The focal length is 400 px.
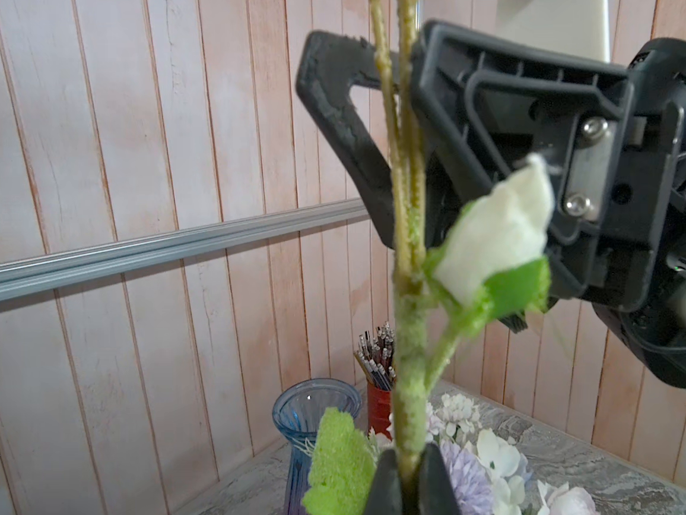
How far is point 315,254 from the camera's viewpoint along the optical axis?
0.789m

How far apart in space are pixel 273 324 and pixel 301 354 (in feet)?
0.307

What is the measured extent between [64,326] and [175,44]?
35.8cm

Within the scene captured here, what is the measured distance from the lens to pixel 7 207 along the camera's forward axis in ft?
1.604

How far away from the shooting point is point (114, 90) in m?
0.531

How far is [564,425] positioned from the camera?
764mm

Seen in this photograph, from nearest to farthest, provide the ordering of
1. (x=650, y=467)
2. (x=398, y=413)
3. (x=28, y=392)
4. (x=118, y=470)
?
(x=398, y=413)
(x=28, y=392)
(x=118, y=470)
(x=650, y=467)

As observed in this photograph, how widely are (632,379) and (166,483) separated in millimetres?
785

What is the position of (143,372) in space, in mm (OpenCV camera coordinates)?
(-267, 147, 614)

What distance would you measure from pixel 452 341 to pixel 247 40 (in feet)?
2.138

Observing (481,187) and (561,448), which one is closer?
(481,187)

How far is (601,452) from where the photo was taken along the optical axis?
648mm

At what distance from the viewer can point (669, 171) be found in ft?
0.368

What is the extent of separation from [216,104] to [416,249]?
0.596 metres

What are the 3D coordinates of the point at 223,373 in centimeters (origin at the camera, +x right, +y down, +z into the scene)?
(-18.5, 17.5, 69.8)

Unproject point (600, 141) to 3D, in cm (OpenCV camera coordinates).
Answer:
(7.6, -3.2, 10.6)

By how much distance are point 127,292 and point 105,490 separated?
250mm

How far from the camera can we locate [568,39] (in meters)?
0.131

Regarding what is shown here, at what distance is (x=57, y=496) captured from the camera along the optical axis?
0.567 m

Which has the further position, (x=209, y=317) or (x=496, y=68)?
(x=209, y=317)

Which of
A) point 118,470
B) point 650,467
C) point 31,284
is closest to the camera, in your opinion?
point 31,284

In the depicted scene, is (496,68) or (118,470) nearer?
(496,68)

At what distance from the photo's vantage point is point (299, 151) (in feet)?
2.359
